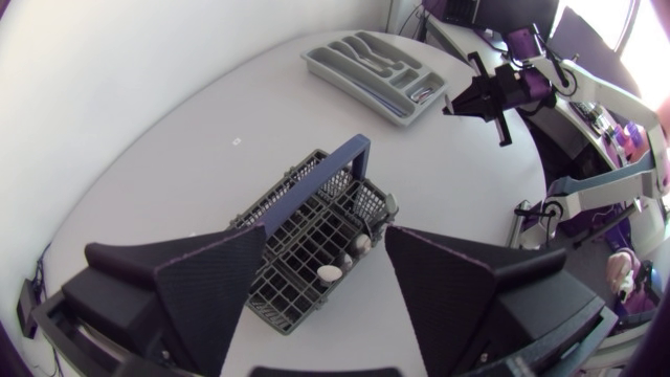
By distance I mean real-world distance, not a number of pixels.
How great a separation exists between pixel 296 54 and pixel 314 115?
0.302 metres

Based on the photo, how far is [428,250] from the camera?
0.230 feet

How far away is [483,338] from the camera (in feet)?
0.122

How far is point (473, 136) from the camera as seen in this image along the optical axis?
0.545 m

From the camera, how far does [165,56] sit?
468 millimetres

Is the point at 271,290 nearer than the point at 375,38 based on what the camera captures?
Yes

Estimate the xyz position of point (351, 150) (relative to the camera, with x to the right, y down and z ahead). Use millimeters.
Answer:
(26, -21, 238)

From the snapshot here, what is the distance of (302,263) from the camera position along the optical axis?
0.263 metres

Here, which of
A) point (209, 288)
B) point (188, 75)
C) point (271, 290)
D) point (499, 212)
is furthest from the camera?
point (188, 75)

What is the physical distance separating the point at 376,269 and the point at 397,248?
31.2cm

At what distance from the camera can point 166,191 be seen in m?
0.438

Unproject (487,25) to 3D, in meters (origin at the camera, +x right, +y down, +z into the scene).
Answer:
(0.828, -0.741, 0.831)

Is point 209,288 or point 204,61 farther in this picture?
point 204,61

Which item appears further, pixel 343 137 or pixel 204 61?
pixel 204 61

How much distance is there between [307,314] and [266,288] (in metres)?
0.057

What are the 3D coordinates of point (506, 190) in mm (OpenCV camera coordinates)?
(443, 47, 458)

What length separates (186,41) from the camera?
49.2cm

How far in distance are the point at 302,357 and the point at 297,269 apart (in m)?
0.181

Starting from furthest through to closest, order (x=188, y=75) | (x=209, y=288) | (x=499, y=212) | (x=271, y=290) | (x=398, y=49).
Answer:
(x=398, y=49), (x=188, y=75), (x=499, y=212), (x=271, y=290), (x=209, y=288)

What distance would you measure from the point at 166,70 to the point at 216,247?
0.655 meters

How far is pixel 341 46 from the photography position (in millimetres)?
668

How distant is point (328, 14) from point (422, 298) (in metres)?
1.053

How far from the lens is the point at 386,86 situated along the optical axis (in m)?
0.571
